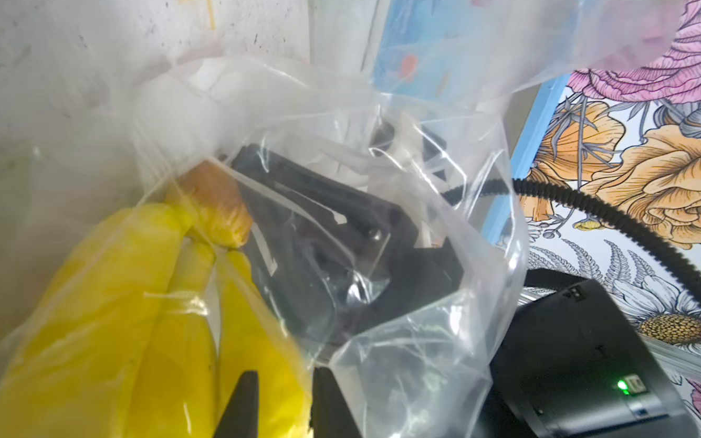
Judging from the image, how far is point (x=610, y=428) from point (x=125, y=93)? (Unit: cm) Around 24.4 cm.
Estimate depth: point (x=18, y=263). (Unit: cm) Around 8.2 cm.
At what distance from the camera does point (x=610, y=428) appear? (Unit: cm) Around 19.3 cm.
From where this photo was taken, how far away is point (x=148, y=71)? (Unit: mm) Around 105 mm.
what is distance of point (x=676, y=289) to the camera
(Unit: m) Around 0.849 m.
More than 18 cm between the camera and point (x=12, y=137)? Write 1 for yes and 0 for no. 0
